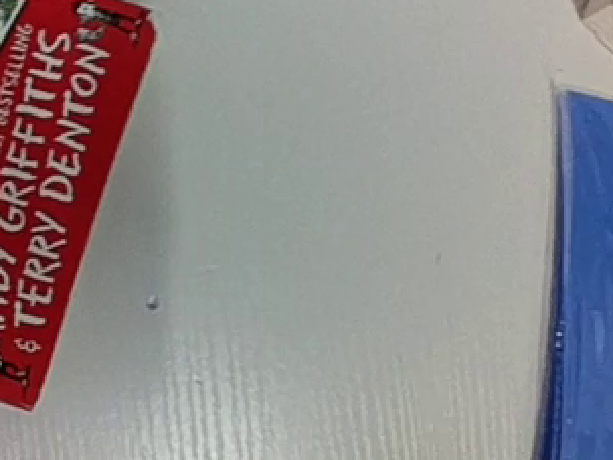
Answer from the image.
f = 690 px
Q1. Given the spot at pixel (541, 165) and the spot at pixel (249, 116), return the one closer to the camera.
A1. the spot at pixel (249, 116)

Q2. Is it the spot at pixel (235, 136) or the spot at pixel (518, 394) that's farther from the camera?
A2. the spot at pixel (518, 394)

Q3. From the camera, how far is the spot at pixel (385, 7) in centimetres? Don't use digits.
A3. twenty-six centimetres

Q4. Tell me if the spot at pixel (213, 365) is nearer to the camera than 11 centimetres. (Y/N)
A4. N

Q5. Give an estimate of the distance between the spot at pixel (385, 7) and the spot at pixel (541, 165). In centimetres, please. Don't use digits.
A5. nine centimetres

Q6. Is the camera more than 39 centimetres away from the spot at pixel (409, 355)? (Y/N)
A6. N

